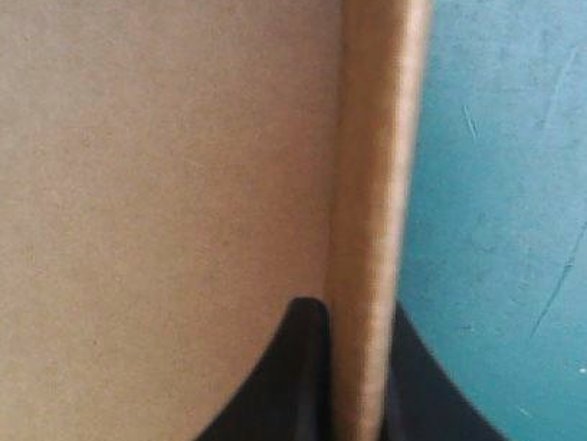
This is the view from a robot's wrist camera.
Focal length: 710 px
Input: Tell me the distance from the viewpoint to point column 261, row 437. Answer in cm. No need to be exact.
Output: 8
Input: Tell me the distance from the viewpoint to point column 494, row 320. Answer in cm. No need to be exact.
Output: 23
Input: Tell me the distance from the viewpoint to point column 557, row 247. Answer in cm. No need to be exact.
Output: 22
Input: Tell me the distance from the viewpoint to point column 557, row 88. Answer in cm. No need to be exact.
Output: 21
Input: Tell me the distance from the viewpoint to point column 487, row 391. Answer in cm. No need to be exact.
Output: 23
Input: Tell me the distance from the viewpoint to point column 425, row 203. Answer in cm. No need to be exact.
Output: 22
